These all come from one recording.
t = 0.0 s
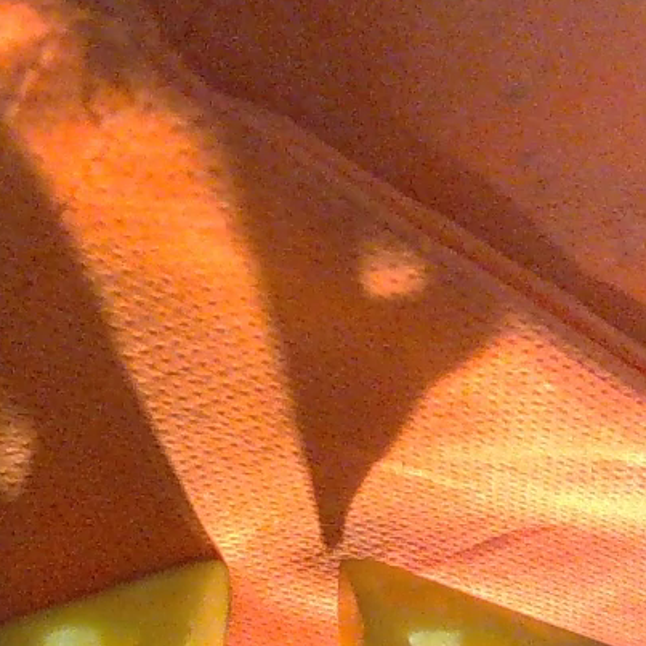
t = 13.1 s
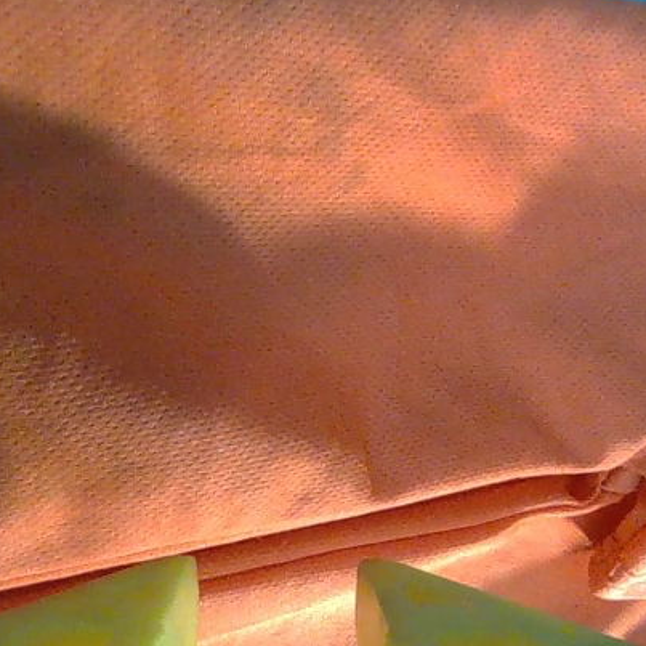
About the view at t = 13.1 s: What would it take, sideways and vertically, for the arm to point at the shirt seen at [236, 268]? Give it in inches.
0.3 inches to the left, 1.3 inches up
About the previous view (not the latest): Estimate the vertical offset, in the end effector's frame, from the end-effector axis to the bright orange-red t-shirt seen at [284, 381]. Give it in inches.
1.4 inches up
